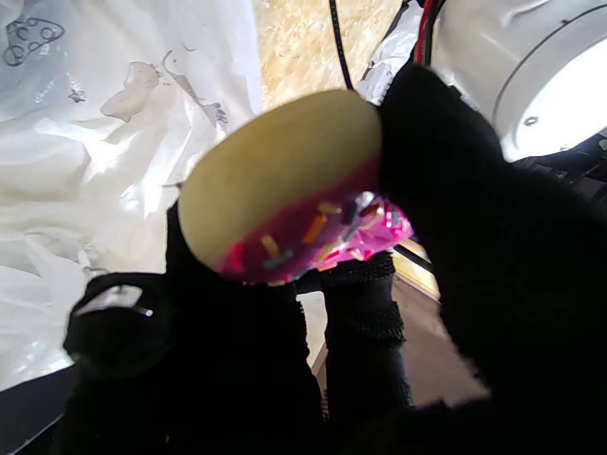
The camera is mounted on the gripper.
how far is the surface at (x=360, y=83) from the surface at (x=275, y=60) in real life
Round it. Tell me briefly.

Roughly 39 centimeters in a straight line.

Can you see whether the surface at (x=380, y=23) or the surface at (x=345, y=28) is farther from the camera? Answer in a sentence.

The surface at (x=380, y=23) is further away.

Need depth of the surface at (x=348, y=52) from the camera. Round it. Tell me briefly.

Approximately 60 centimeters.

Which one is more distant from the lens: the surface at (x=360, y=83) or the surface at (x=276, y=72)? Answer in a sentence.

I'd go with the surface at (x=360, y=83).

